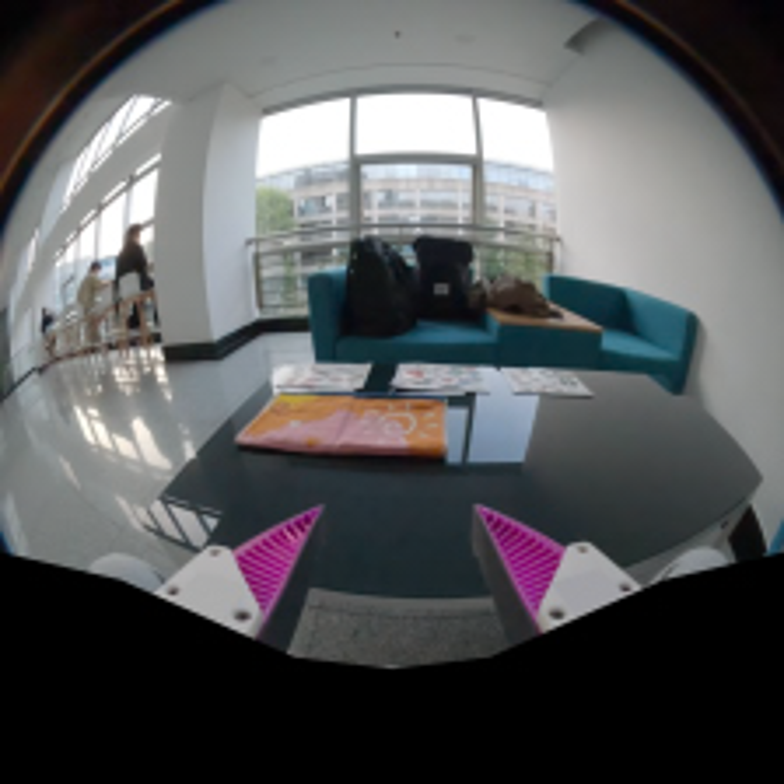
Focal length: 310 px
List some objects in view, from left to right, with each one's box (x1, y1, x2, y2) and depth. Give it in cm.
orange folded cloth: [234, 396, 448, 458], 50.1 cm
teal sofa: [308, 270, 497, 364], 109.5 cm
black backpack: [346, 234, 416, 336], 104.7 cm
black backpack: [413, 234, 476, 318], 138.7 cm
brown bag: [486, 276, 553, 318], 109.3 cm

